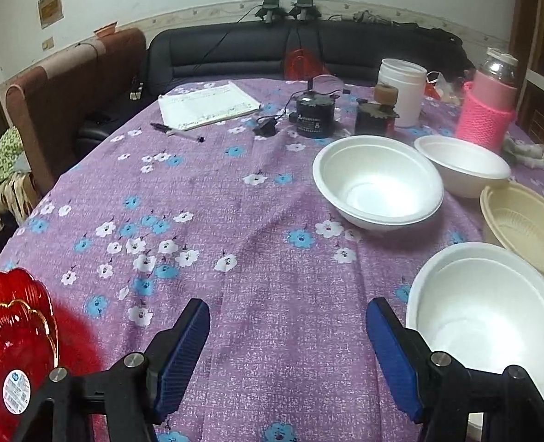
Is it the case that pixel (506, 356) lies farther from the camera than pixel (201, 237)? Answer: No.
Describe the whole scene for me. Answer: A table covered with a purple cloth printed with white and blue flowers holds several bowls on the right, along with jars and other containers towards the back. A sheet of paper and a pen lie near the far left of the table, and a shiny red object is at the near left edge. Behind the table there is a dark padded sofa against a pale wall, and dark gripper fingers with blue inner faces show at the bottom.
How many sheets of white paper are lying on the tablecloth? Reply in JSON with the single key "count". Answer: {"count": 1}
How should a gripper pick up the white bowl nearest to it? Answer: Pinch the rim gently with one finger inside and one outside, then lift it slowly and keep it level in case there is something in it.
